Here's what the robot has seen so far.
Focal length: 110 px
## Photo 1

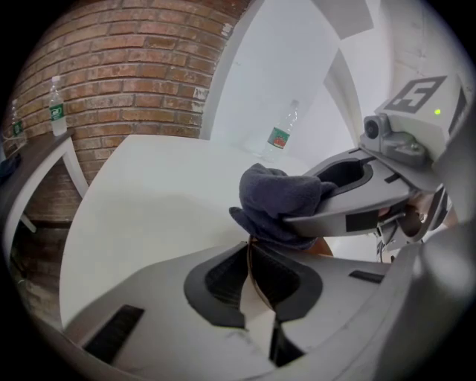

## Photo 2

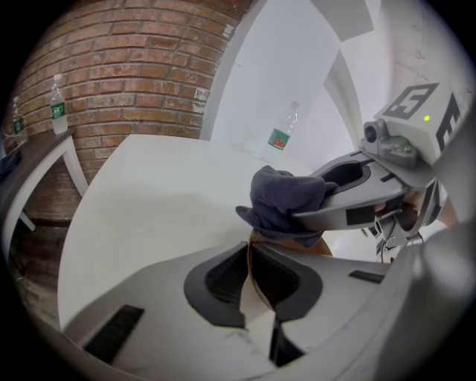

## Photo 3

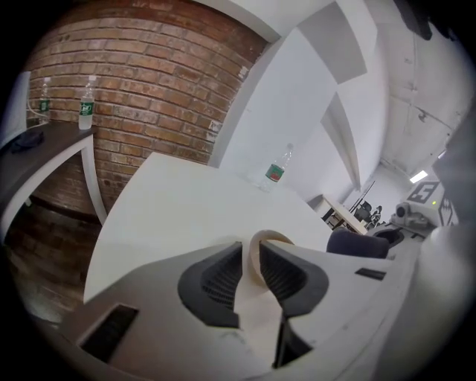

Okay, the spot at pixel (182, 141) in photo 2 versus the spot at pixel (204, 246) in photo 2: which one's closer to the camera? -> The spot at pixel (182, 141) in photo 2 and the spot at pixel (204, 246) in photo 2 differ in depth, and the closer of them is the spot at pixel (204, 246) in photo 2.
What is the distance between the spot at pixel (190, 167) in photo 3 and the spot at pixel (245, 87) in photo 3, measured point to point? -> The segment joining the spot at pixel (190, 167) in photo 3 and the spot at pixel (245, 87) in photo 3 has a length of 42.2 cm.
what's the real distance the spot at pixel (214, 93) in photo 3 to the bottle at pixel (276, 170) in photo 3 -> Between the spot at pixel (214, 93) in photo 3 and the bottle at pixel (276, 170) in photo 3, the distance is 46.0 cm.
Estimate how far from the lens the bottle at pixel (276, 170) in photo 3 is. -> The bottle at pixel (276, 170) in photo 3 is at a depth of 44.1 cm.
